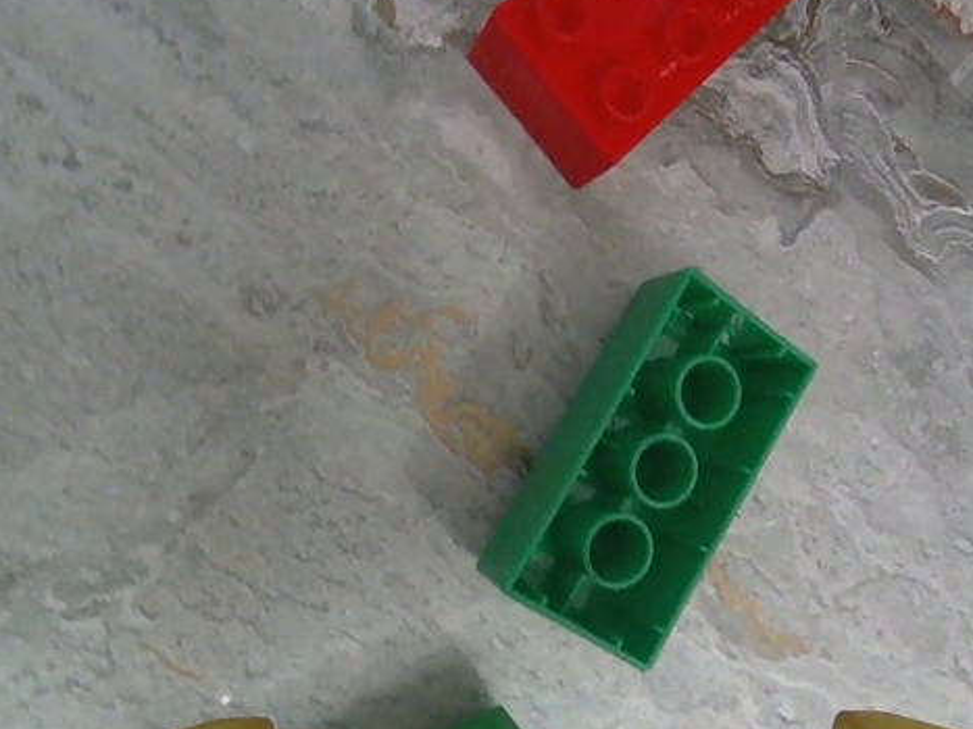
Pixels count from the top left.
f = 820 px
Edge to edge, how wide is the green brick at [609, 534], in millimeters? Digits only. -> 35
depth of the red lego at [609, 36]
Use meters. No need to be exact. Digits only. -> 0.14
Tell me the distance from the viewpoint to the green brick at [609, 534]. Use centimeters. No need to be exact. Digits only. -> 15
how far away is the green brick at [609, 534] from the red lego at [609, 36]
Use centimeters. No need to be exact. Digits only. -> 9
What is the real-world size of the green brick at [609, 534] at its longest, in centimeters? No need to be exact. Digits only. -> 6
